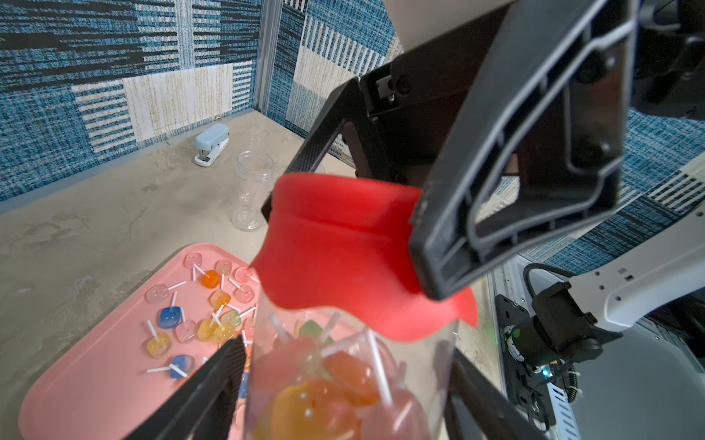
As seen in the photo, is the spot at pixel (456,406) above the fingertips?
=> No.
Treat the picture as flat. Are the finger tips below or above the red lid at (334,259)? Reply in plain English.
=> The finger tips appear below the red lid at (334,259) in the picture.
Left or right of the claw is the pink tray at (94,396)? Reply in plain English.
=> Left, no doubt.
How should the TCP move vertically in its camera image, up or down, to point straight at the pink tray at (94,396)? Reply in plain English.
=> Direction: down.
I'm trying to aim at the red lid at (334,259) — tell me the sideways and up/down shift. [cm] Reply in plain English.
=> Slide 0.2 centimeters left and 5.6 centimeters up.
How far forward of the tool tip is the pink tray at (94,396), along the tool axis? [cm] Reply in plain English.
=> 6.9 centimeters ahead.
